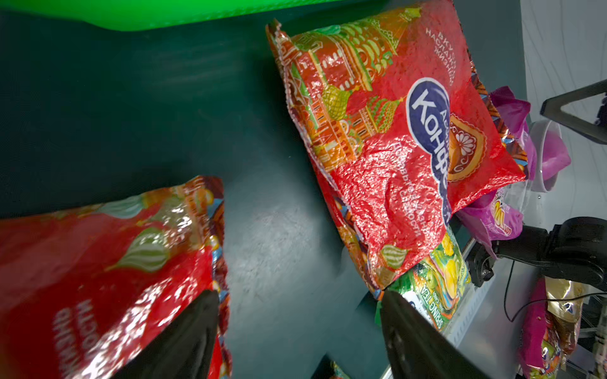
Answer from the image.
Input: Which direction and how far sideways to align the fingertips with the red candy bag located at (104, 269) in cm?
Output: 8.4 centimeters to the left
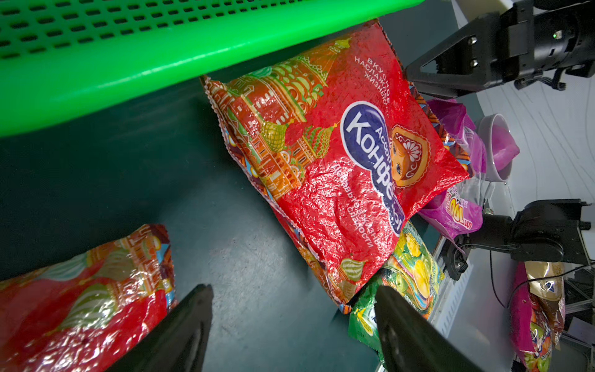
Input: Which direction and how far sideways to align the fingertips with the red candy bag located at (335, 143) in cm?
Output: 3.2 centimeters to the right
